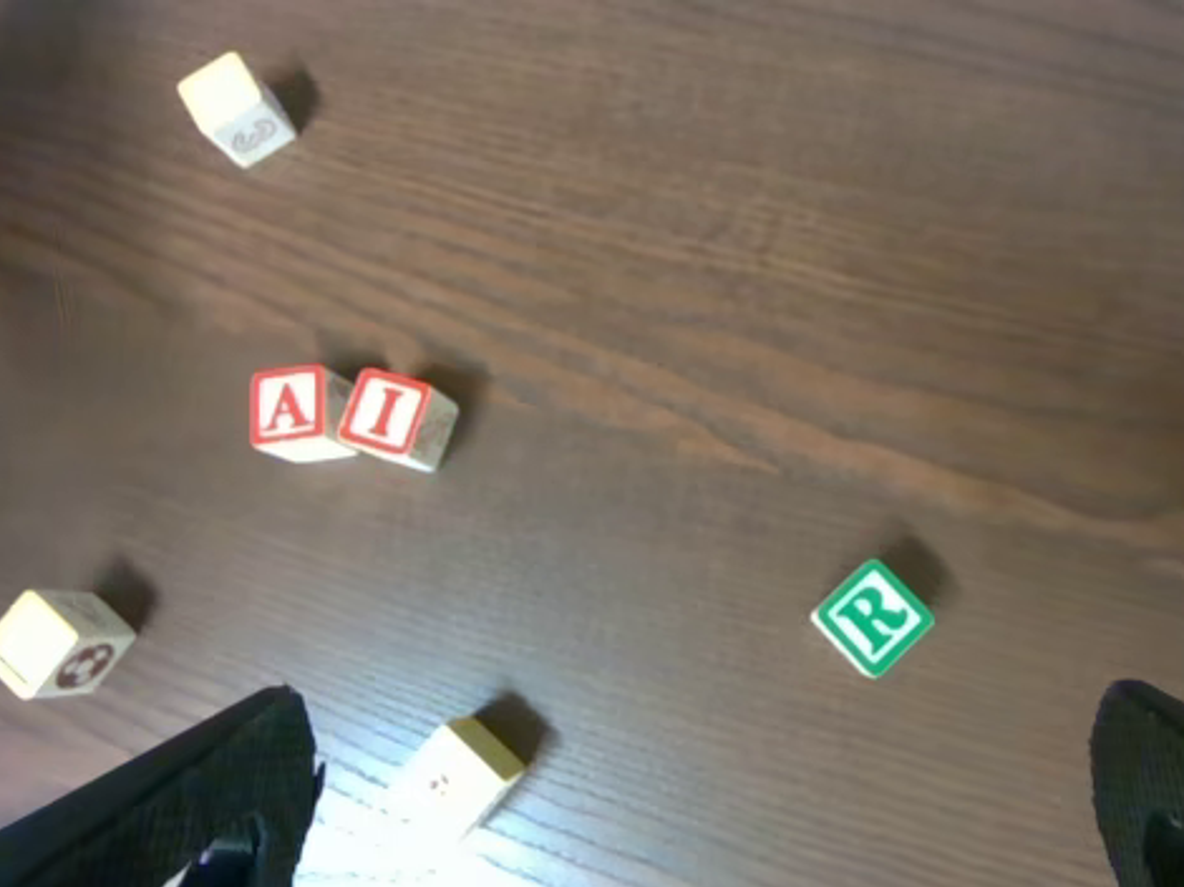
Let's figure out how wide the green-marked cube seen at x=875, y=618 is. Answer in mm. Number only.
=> 30
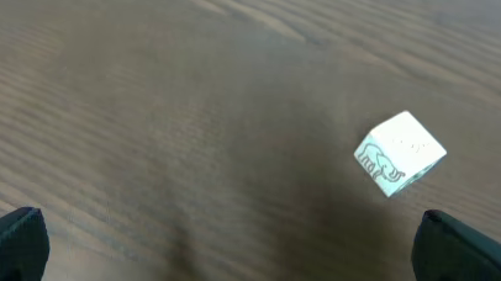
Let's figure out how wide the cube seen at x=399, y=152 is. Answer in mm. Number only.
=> 38
